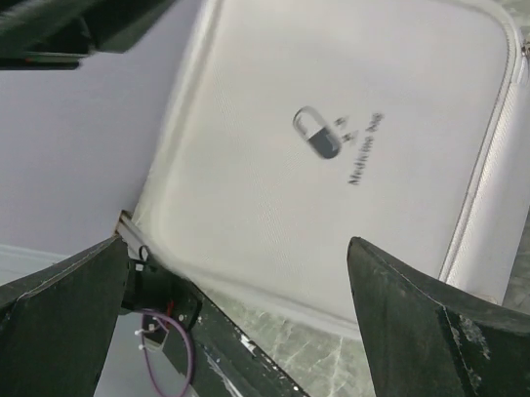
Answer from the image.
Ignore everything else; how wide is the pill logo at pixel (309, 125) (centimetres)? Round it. 2 cm
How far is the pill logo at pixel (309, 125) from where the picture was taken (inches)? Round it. 10 in
